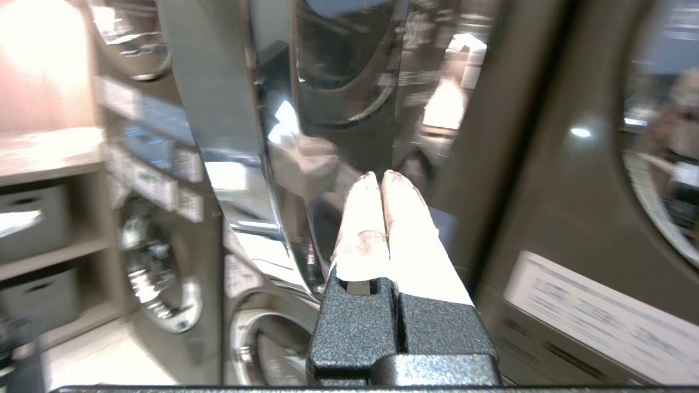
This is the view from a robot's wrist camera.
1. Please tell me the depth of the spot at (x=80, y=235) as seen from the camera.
Maybe 5.3ft.
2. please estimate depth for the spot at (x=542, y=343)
1.7ft.
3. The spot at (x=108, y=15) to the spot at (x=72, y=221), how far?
3.5ft or so.
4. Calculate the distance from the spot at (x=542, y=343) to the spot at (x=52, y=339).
Best guess: 6.4ft.
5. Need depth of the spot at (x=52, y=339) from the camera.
Around 5.1ft.
